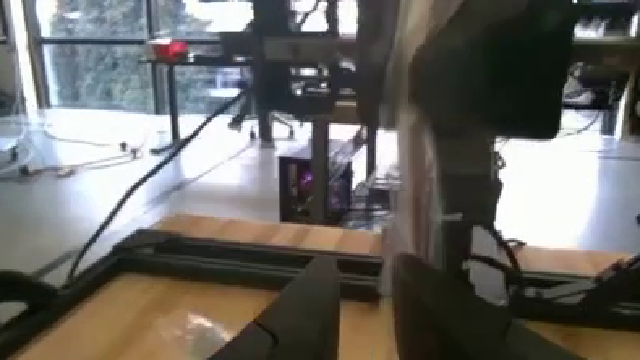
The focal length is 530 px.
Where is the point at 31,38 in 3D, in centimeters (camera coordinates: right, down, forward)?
(-276.6, -135.9, 498.5)

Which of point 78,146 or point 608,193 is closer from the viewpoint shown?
point 608,193

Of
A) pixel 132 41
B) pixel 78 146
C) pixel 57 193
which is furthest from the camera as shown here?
pixel 132 41

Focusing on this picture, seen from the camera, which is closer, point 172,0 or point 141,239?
point 141,239

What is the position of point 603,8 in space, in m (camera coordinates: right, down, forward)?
(0.099, -0.060, 0.182)

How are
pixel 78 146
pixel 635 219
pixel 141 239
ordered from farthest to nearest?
pixel 78 146
pixel 635 219
pixel 141 239

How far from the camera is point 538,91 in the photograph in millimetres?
174

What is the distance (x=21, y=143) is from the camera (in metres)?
4.305

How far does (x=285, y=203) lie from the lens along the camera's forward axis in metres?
2.462

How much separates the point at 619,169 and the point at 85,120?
4.513 metres

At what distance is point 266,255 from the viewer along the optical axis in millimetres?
620

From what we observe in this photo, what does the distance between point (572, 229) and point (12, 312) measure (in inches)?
106.62

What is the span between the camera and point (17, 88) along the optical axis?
4742 mm

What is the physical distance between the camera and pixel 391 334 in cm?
48.6

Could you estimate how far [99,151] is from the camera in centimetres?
423.3

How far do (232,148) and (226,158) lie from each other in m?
0.210

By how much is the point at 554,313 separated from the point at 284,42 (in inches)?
16.09

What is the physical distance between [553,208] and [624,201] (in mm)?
468

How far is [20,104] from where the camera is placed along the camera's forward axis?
479.1 centimetres

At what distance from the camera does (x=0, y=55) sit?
14.996ft

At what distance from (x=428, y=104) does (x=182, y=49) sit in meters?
4.126

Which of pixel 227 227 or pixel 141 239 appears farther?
pixel 227 227

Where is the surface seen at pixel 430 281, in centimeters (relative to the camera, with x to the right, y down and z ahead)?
(1.9, 1.7, 9.0)
